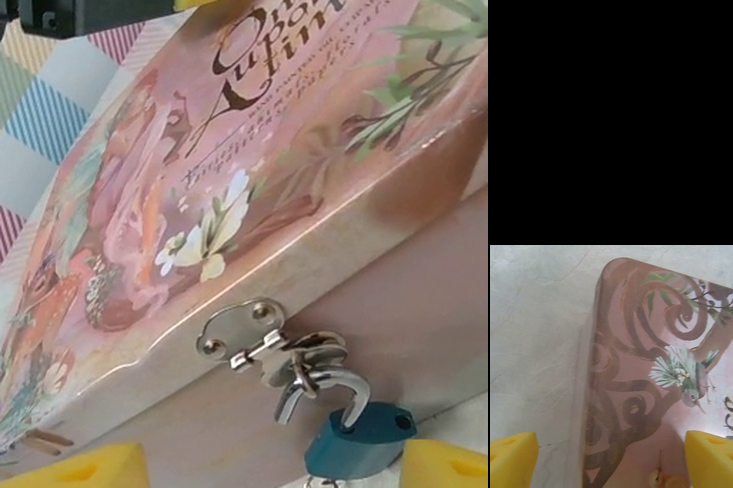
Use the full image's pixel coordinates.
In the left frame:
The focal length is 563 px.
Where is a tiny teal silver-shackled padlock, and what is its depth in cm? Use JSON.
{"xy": [357, 440], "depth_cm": 14.4}
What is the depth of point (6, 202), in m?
0.74
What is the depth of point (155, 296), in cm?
13.9
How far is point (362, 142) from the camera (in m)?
0.11
